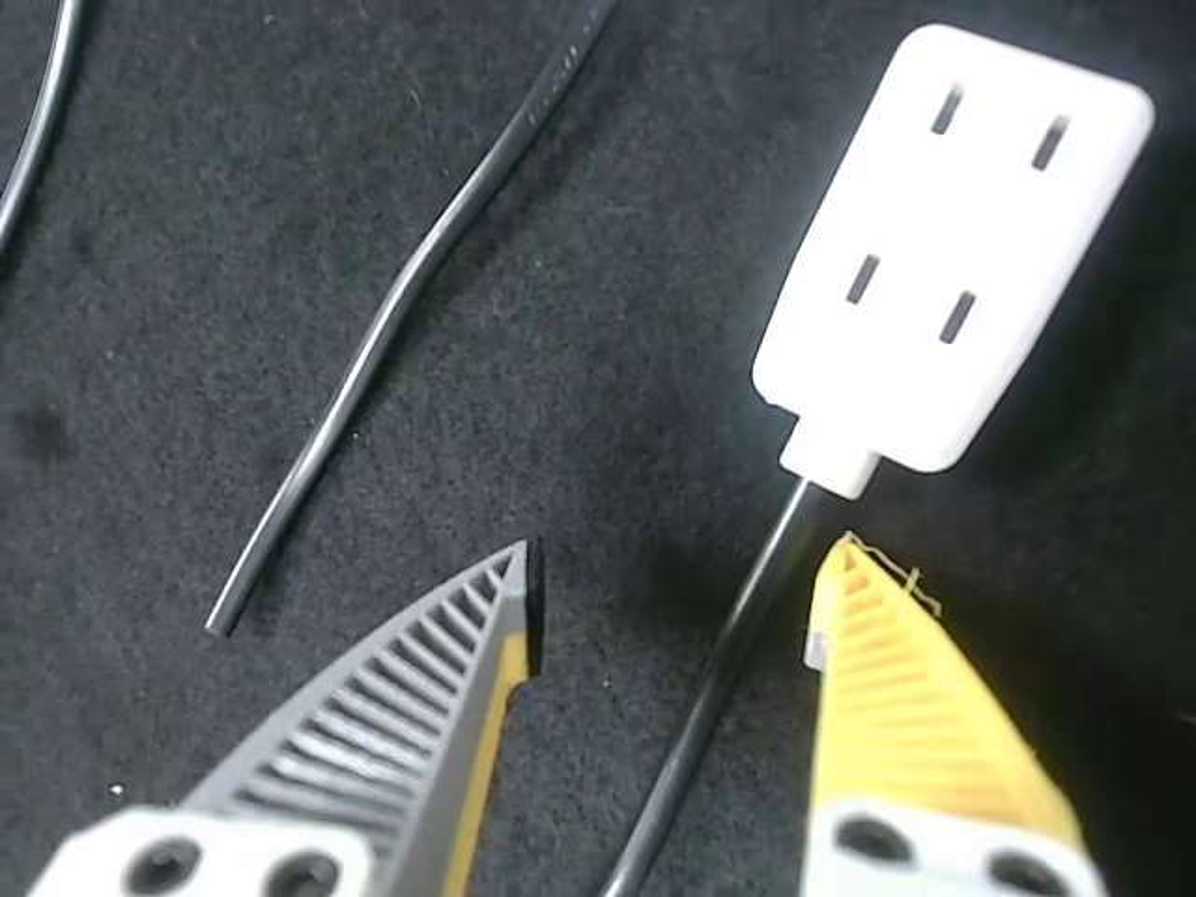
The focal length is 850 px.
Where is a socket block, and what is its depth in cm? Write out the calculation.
Location: (953, 245)
Opposite edges: (825, 486), (1040, 55)
Span in pixels = sqrt((1040 - 825)**2 + (486 - 55)**2) = 482 px
Real span ~ 5.8 cm
Distance from the camera = focal length * real span / span in pixels = 850 * 5.8 / 482 = 10.2 cm
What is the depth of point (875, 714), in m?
0.089
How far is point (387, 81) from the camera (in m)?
0.149
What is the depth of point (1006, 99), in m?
0.101
